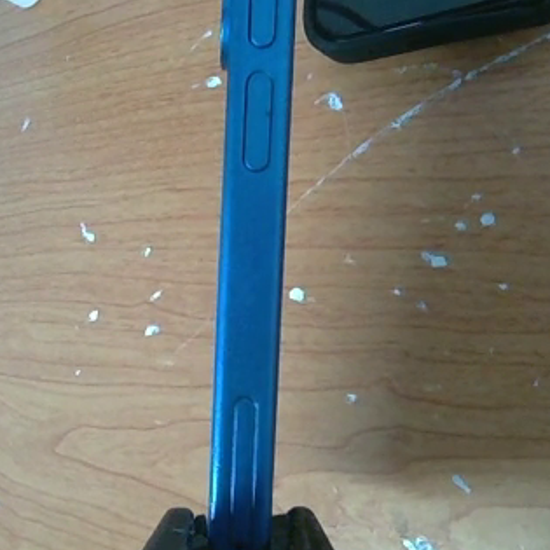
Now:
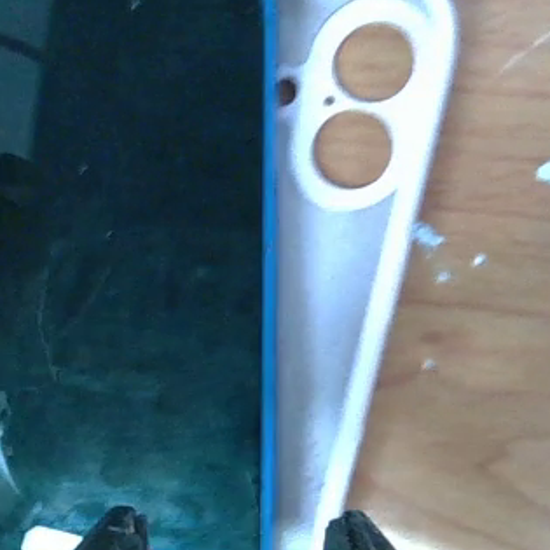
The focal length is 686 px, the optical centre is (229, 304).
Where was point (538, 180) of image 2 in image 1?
[289, 300]
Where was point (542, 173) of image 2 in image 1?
[291, 296]
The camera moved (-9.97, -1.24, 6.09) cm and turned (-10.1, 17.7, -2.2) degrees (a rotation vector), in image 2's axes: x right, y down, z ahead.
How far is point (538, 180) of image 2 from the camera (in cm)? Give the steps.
In image 1: (289, 300)
Lens distortion: small
Corrected for the turn = (289, 300) rotated by (10.1, -17.7, 2.2) degrees = (76, 174)
Disparity in x = 76 - 538 = -462 px
Pixels from centre = 76 - 229 = -153 px
Depth = (focal length * move right - pixels from centre * move ahead) / disparity = (686 * (-9.97) - (-153) * 6.09) / (-462) = (-6839.42 - (-931.77)) / (-462) = -5907.65 / (-462) = 12.8 cm
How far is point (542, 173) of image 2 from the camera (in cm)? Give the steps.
In image 1: (291, 296)
Lens distortion: small
Corrected for the turn = (291, 296) rotated by (10.1, -17.7, 2.2) degrees = (78, 169)
Disparity in x = 78 - 542 = -464 px
Pixels from centre = 78 - 229 = -151 px
Depth = (focal length * move right - pixels from centre * move ahead) / disparity = (686 * (-9.97) - (-151) * 6.09) / (-464) = (-6839.42 - (-919.59)) / (-464) = -5919.83 / (-464) = 12.8 cm
